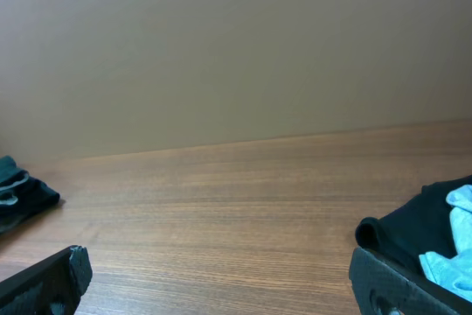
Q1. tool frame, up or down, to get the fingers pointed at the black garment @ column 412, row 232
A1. Down

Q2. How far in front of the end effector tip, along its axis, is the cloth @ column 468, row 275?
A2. 10.9 cm

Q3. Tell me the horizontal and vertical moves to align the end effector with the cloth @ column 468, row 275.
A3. Right: 21.5 cm and down: 12.4 cm

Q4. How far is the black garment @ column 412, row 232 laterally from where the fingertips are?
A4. Right: 20.3 cm

